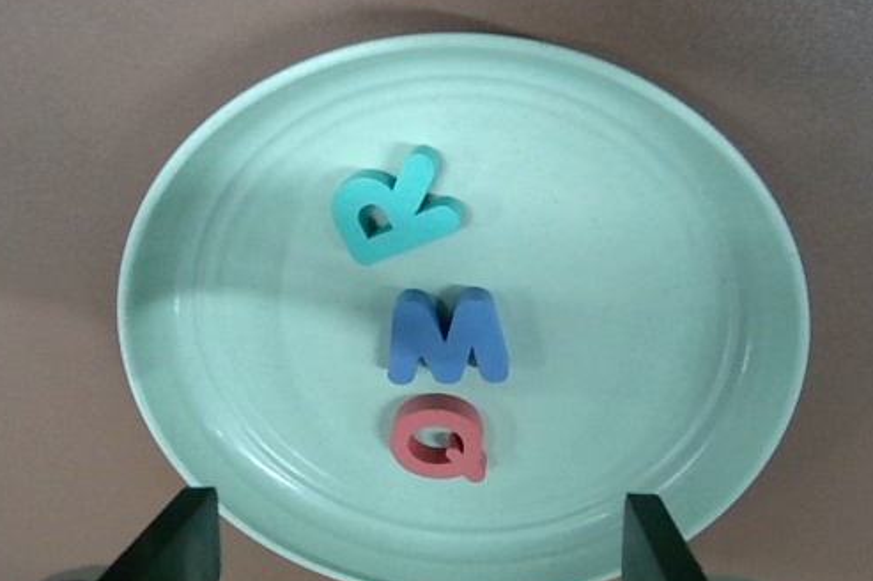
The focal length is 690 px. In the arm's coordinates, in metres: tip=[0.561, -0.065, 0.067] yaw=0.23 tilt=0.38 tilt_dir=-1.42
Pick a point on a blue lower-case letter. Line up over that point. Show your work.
Blue lower-case letter: pixel (473, 339)
Where the gripper would land: (438, 376)
Offset right in the picture ≈ 0.011 m
Offset up in the picture ≈ 0.013 m
Picture right, in the arm's axes = (cos(yaw), sin(yaw)) = (cos(0.23), sin(0.23)) = (0.974, 0.228)
Picture up, in the arm's axes = (-sin(yaw), cos(yaw)) = (-0.228, 0.974)
Move = offset right * picture right + offset up * picture up = 0.011 * (0.974, 0.228) + 0.013 * (-0.228, 0.974) = (0.008, 0.015) m
Goal = tip + move = (0.561, -0.065) + (0.008, 0.015) = (0.569, -0.050) m
Length of the move = sqrt(0.008^2 + 0.015^2) = 0.017 m
Already lined up (within 0.02 m)? 0.017 < 0.02, so yes
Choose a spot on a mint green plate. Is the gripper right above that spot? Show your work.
Mint green plate: pixel (631, 250)
Where the gripper would land: (438, 376)
Offset right in the picture ≈ 0.059 m
Offset up in the picture ≈ 0.041 m
Picture right, in the arm's axes = (cos(yaw), sin(yaw)) = (cos(0.23), sin(0.23)) = (0.974, 0.228)
Picture up, in the arm's axes = (-sin(yaw), cos(yaw)) = (-0.228, 0.974)
Move = offset right * picture right + offset up * picture up = 0.059 * (0.974, 0.228) + 0.041 * (-0.228, 0.974) = (0.048, 0.053) m
Goal = tip + move = (0.561, -0.065) + (0.048, 0.053) = (0.609, -0.012) m
Length of the move = sqrt(0.048^2 + 0.053^2) = 0.072 m
Lined up (within 0.02 m)? 0.072 >= 0.02, so no
